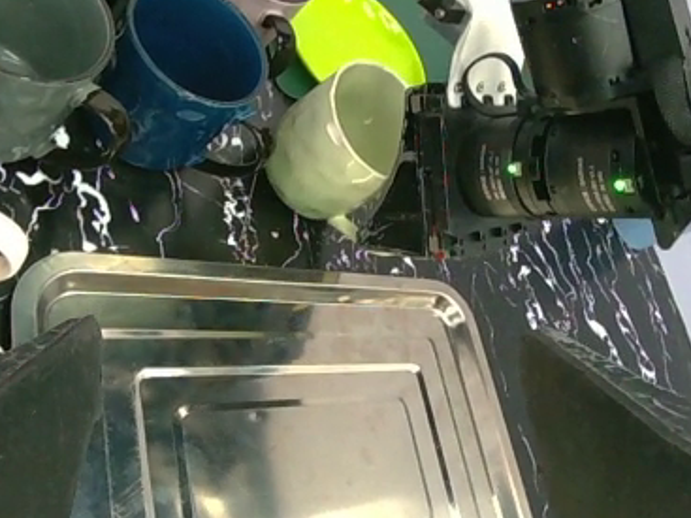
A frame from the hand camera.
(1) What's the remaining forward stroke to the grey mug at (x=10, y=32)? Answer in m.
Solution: approximately 0.272 m
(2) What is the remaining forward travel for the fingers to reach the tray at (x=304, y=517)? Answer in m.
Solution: approximately 0.073 m
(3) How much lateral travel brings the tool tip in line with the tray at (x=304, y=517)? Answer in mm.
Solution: 11 mm to the left
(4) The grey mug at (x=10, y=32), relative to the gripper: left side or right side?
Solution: left
